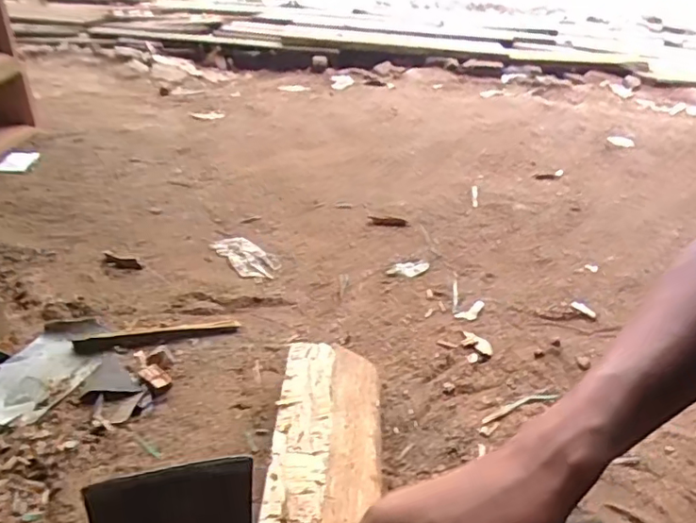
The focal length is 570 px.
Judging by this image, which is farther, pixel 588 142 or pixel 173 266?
pixel 588 142

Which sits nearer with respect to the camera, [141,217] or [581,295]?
[581,295]

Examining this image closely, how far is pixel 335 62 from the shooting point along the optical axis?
1754 mm

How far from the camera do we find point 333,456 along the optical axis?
48.6 centimetres

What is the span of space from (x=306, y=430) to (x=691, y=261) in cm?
32.8

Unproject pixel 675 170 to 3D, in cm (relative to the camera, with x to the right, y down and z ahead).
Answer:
(70.5, -19.6, 122.7)

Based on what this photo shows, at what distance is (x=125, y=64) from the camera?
1.522 metres

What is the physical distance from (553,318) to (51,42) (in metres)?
1.432

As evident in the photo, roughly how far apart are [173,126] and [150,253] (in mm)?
481

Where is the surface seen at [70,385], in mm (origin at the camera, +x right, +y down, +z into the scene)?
(-300, 134, 618)

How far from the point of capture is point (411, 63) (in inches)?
68.61

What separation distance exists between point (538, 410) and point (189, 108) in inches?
44.39

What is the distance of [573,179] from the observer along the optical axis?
1.145m

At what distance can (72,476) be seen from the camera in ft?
1.691

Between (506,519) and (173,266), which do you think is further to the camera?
(173,266)

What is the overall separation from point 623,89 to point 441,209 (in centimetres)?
112.6

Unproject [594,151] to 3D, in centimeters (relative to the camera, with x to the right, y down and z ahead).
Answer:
(54.8, -24.4, 126.8)

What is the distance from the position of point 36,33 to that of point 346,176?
1.005 meters

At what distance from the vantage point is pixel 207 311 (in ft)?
2.381

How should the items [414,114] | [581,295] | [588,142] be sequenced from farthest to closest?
[414,114] > [588,142] > [581,295]

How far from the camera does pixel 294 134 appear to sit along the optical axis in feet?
4.024

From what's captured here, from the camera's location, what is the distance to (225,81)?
162.5 cm

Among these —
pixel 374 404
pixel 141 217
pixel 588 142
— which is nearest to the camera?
pixel 374 404
